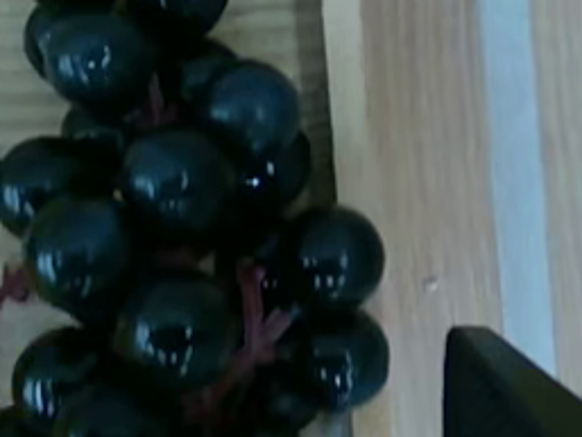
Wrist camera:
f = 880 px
Checking: how far is the grapes @ <166, 286> from point <139, 420>? ~22 mm.
Checking: how far is point <277, 245> from the tray @ <340, 26>? ~48 mm.
Checking: how far is point <300, 338> from point <53, 157>? ~58 mm.
Checking: how far is point <238, 14> from point <318, 306>? ~70 mm.
